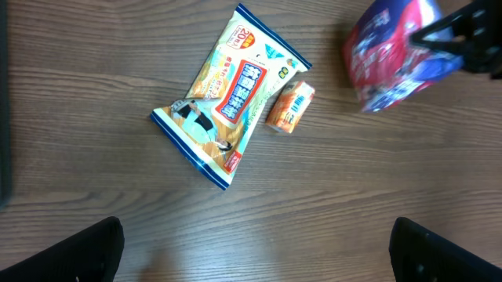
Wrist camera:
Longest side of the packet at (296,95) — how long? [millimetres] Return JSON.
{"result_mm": 79}
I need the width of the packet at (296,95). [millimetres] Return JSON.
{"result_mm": 42}
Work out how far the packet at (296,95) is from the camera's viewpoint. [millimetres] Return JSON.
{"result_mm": 359}
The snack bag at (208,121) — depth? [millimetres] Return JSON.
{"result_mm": 335}
